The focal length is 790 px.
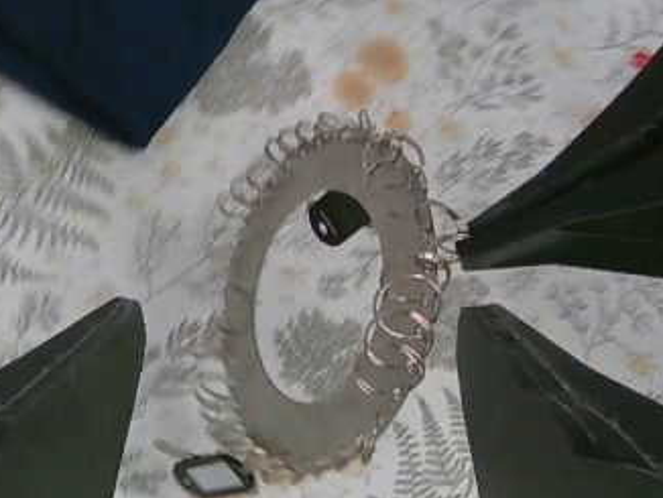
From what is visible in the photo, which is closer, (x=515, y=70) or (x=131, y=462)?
(x=131, y=462)

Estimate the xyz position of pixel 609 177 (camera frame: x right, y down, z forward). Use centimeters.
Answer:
(7.8, -2.0, 22.3)

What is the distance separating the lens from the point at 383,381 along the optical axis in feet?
0.857

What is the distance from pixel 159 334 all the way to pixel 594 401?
0.360m

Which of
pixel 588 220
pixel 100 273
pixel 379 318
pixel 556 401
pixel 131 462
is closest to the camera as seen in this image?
pixel 556 401

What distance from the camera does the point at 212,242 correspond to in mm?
464

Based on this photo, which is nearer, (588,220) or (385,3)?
(588,220)

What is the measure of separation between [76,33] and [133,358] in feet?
1.218

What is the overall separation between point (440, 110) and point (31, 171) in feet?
0.918

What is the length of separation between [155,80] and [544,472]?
415 mm

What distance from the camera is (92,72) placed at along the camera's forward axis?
0.455 meters

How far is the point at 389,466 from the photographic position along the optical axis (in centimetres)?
44.3

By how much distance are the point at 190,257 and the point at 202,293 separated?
0.076 ft

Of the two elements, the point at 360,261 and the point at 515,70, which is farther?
the point at 515,70

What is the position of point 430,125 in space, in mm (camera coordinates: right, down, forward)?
(69, -87, 553)

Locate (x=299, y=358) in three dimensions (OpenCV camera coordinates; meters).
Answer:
(-0.018, 0.062, 0.452)

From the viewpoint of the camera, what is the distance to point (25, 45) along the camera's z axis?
45.6 cm

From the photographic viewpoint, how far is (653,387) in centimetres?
52.3

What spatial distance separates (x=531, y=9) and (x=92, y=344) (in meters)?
0.597

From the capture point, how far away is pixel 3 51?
458 millimetres

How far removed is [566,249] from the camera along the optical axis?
10.01 inches

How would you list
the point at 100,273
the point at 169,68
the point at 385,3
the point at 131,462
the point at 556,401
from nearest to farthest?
the point at 556,401, the point at 131,462, the point at 100,273, the point at 169,68, the point at 385,3

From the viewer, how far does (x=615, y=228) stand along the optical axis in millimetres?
240
